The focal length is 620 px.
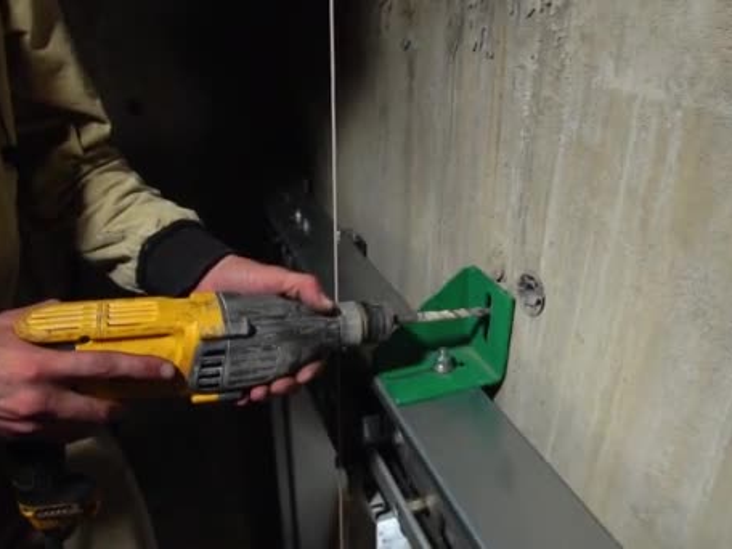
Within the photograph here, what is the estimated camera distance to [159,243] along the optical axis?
30.1 inches

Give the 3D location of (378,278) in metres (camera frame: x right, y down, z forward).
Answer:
(0.02, 0.01, 0.83)

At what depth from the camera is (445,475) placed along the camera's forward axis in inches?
20.5

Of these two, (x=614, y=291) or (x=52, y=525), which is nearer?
(x=614, y=291)

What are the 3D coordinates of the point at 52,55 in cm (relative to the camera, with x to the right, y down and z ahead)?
(-36, -25, 73)

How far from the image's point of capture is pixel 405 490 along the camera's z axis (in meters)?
0.71

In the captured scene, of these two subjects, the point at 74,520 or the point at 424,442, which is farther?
the point at 74,520

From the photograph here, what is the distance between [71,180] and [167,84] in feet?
1.35

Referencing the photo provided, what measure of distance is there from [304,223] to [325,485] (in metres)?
0.53

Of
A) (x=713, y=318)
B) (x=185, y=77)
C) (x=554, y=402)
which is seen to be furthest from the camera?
(x=185, y=77)

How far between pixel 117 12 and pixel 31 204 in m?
0.43

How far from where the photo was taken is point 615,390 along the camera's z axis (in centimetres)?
44

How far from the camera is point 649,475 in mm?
421

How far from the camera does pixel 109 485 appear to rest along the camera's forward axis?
845mm

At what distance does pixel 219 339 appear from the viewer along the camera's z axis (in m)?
0.55

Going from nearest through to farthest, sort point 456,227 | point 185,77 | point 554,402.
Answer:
point 554,402 → point 456,227 → point 185,77

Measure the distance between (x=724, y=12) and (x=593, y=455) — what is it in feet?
1.06

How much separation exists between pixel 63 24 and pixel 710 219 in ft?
2.35

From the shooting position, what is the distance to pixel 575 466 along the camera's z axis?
1.66 feet

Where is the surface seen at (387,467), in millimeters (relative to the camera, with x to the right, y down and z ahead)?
(27, 234, 748)

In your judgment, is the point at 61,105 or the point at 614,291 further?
the point at 61,105

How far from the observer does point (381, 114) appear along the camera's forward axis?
77 centimetres

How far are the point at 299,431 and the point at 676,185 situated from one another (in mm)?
946
